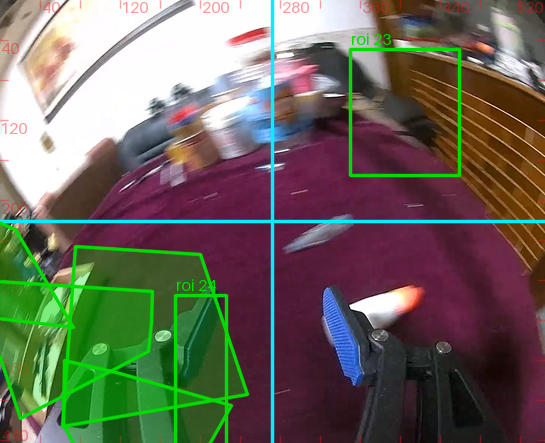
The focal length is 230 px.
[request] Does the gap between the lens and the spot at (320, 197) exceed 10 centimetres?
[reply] yes
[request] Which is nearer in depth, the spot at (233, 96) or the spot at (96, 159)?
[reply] the spot at (233, 96)
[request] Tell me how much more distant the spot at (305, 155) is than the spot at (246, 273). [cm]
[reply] 12.8 centimetres
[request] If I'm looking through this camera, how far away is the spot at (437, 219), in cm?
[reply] 19.1 centimetres
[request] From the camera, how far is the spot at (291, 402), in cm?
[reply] 12.8 centimetres
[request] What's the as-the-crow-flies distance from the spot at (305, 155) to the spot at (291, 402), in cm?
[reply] 33.5 centimetres
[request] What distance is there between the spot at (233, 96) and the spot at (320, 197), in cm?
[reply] 34.4 centimetres
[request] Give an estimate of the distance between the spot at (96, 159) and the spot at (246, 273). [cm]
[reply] 179.8 centimetres
